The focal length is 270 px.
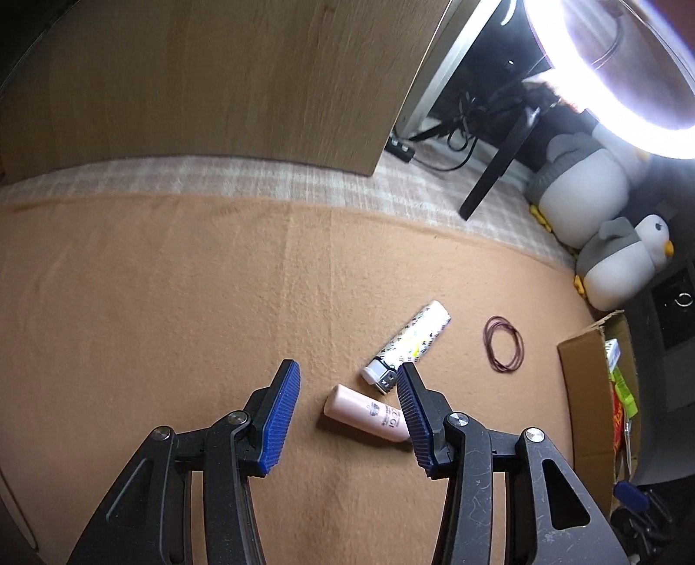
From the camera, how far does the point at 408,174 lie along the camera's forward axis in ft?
0.904

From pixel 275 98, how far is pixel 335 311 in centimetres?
18.3

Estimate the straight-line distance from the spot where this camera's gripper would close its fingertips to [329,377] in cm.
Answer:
3.7

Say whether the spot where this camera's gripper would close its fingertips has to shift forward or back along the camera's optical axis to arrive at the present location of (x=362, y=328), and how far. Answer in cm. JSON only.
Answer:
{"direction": "forward", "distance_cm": 5.2}

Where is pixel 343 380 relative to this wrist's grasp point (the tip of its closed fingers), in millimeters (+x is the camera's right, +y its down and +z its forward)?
(-3, 18, 33)

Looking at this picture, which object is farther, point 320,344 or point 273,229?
point 273,229

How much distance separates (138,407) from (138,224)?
13.7cm

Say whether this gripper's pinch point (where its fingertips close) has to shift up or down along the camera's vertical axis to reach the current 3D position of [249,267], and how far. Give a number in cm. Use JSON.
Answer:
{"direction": "up", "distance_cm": 5.5}

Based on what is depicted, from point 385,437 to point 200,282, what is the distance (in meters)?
0.155

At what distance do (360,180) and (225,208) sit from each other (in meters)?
0.132

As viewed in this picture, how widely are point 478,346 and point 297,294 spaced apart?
15.3cm

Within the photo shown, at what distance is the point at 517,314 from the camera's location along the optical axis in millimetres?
239

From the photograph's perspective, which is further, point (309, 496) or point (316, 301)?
point (316, 301)

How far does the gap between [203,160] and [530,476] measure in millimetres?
299

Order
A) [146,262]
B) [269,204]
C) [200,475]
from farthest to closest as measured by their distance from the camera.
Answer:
[269,204] → [146,262] → [200,475]

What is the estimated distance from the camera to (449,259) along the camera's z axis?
23.5cm

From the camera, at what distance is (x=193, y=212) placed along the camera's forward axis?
17.7 centimetres

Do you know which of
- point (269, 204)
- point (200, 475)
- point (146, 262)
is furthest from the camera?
point (269, 204)

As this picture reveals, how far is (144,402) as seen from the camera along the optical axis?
0.118m

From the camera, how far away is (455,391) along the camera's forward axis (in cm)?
18.4

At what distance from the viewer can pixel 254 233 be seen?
186mm

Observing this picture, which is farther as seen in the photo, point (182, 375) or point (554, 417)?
point (554, 417)

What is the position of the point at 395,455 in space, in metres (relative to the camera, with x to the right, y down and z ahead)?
(0.031, 0.105, 0.152)

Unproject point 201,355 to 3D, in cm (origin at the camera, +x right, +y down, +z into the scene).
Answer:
(-9.0, 3.6, 14.3)

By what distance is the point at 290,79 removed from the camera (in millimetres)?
160

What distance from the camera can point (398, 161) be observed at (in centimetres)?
28.1

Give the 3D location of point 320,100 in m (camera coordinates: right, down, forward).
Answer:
(-0.024, -0.164, 0.179)
